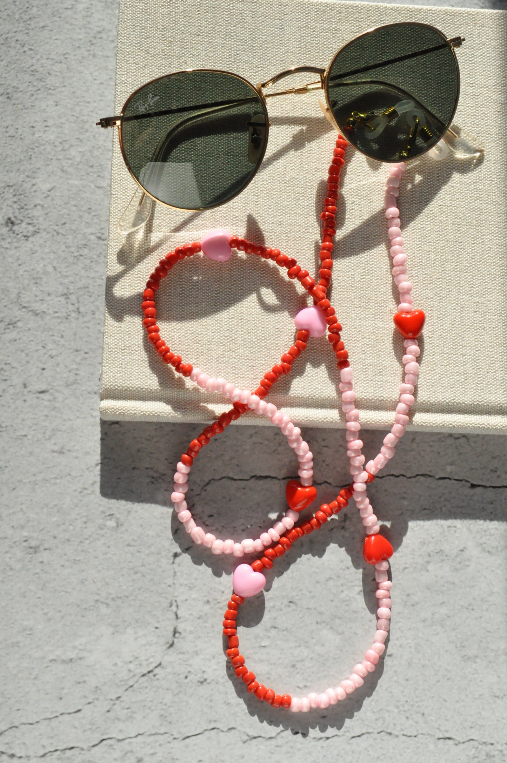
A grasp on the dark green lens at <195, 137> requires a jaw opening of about 50 mm.
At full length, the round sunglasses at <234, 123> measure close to 127 mm.
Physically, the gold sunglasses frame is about 134 mm in length.
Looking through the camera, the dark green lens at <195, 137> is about 310 mm away.
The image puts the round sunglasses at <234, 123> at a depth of 314 mm.
